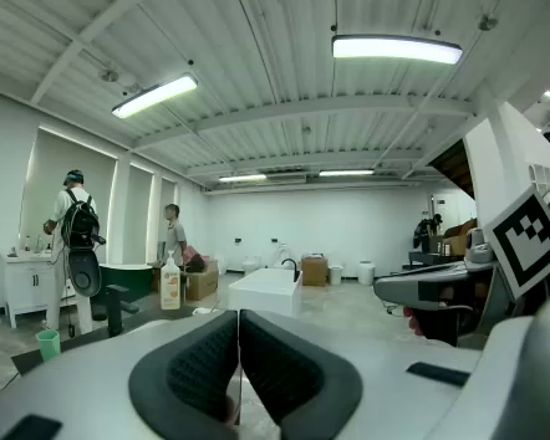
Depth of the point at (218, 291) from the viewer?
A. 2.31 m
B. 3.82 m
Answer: B. 3.82 m
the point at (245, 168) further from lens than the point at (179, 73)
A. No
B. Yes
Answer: B. Yes
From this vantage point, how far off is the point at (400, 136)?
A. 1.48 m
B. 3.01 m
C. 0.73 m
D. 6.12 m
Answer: B. 3.01 m
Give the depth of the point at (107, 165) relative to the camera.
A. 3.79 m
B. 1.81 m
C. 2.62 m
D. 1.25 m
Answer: C. 2.62 m
